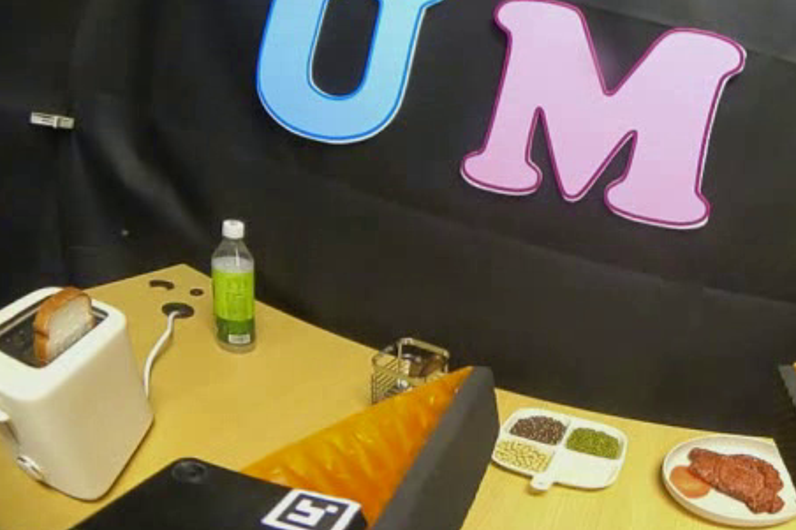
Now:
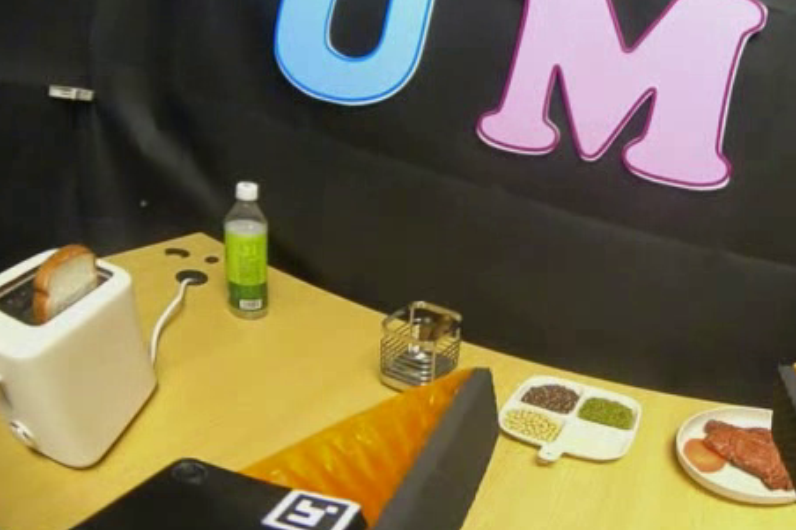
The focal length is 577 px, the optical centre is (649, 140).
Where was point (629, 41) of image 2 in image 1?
[610, 84]
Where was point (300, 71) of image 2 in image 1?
[282, 108]
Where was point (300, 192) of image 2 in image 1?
[284, 229]
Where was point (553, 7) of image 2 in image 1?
[536, 50]
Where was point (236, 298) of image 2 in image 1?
[225, 332]
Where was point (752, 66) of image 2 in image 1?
[731, 107]
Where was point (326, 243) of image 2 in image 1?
[312, 279]
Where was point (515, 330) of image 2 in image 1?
[501, 364]
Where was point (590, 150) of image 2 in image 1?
[572, 191]
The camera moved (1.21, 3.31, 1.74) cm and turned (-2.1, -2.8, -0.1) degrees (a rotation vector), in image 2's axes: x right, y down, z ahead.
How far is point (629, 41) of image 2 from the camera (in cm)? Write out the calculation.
In image 1: (610, 84)
Lens distortion: too large to triangulate
Estimated depth ~ 76.2 cm
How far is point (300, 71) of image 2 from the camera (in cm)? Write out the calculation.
In image 1: (282, 108)
Lens distortion: too large to triangulate
Estimated depth ~ 78.2 cm
